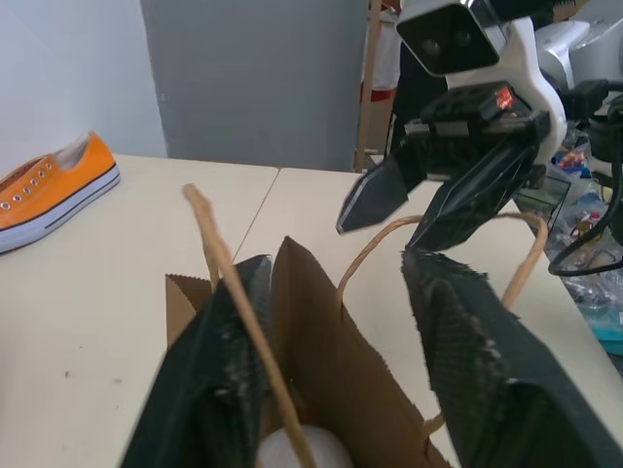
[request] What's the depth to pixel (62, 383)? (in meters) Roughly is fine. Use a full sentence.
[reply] From the viewpoint of this photo, pixel (62, 383) is 0.32 m away.
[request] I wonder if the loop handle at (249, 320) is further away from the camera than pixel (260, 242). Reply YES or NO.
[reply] NO
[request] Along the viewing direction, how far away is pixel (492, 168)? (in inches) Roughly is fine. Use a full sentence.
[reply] The distance between the lens and pixel (492, 168) is 7 in.
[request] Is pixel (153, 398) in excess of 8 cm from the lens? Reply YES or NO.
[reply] NO
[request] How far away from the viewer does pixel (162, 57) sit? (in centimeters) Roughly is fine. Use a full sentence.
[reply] Seen from the camera, pixel (162, 57) lies at a depth of 83 cm.
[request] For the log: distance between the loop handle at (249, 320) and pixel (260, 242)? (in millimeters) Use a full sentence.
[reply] A straight line from the loop handle at (249, 320) to pixel (260, 242) would be 422 mm long.
